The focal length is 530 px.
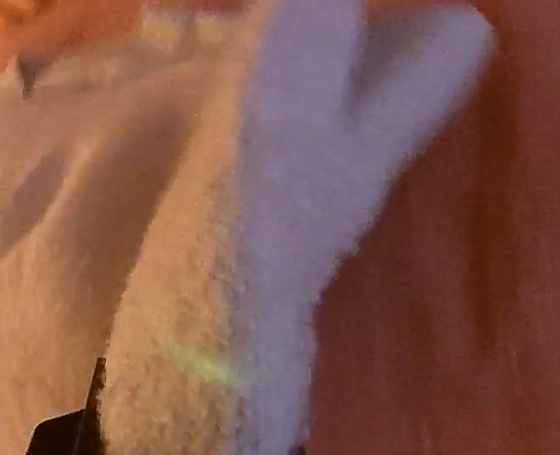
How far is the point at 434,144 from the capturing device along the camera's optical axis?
19.8cm

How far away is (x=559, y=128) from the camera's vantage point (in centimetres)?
18.0

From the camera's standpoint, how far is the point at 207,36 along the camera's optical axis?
0.947 feet

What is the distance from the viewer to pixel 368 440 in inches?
6.18

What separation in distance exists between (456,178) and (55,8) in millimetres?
374

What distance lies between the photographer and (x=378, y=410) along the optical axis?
161 millimetres

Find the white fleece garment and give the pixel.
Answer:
[162, 269]

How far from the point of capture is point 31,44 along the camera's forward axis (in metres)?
0.395

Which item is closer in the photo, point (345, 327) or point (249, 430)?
point (249, 430)

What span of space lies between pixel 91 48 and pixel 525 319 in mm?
328

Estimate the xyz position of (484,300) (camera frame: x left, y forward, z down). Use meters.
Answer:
(-0.069, 0.165, 0.023)

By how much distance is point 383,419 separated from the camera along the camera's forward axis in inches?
6.25

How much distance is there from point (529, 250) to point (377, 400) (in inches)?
2.82

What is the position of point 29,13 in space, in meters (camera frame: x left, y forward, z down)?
(0.218, 0.410, -0.198)

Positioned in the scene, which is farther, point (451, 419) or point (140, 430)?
point (451, 419)

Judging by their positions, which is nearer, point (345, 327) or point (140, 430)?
point (140, 430)

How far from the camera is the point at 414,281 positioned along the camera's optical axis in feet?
0.581

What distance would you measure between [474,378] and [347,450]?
46 mm
